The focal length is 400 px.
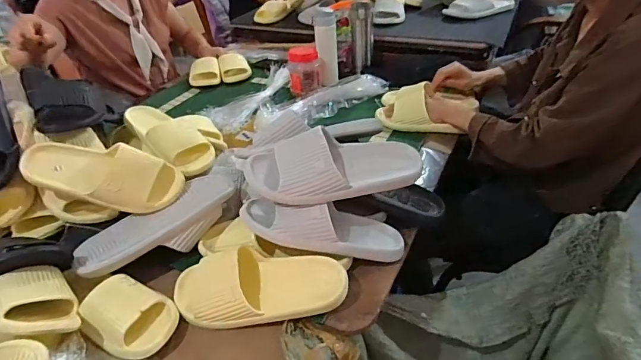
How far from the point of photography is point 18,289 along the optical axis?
1.788ft

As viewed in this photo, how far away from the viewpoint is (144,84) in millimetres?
1386

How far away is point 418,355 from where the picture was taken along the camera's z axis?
2.634 ft

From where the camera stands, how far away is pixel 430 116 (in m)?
1.02

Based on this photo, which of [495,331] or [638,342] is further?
[495,331]

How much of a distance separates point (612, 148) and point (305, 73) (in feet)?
2.54

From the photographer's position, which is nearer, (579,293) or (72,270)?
(72,270)

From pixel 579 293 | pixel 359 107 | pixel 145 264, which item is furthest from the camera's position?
pixel 359 107

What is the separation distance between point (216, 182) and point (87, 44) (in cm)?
80.4

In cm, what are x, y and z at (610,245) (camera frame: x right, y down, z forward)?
(51.1, 11.5, 70.9)

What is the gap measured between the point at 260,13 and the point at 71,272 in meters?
1.23

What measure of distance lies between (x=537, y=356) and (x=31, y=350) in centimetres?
83.3

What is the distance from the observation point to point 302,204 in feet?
2.03

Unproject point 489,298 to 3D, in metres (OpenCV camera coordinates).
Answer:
(0.327, 0.230, 0.782)

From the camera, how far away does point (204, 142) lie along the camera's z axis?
2.748 ft

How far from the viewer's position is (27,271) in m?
0.59

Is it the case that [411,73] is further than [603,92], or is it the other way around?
[411,73]

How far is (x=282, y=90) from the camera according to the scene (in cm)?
126.8

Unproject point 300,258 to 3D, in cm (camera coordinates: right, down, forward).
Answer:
(-3.1, 12.1, 62.3)

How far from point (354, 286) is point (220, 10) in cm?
198.0

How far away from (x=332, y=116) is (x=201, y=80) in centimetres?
52.4

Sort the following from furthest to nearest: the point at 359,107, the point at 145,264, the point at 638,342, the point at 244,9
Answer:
the point at 244,9 > the point at 359,107 > the point at 145,264 > the point at 638,342

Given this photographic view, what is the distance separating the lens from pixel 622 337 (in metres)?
0.59
